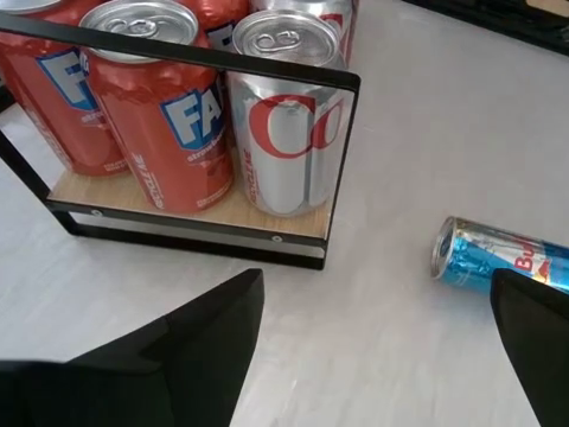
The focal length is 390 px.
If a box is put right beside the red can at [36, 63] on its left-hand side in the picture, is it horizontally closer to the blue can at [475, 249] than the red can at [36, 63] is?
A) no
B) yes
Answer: A)
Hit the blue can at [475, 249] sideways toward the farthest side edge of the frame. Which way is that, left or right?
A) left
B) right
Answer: A)
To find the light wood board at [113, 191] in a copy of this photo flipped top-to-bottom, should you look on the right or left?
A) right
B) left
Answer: B)
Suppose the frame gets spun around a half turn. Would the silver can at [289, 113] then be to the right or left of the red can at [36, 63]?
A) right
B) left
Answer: B)
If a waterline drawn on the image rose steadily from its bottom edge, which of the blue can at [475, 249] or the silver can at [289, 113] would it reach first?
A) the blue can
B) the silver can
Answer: A)
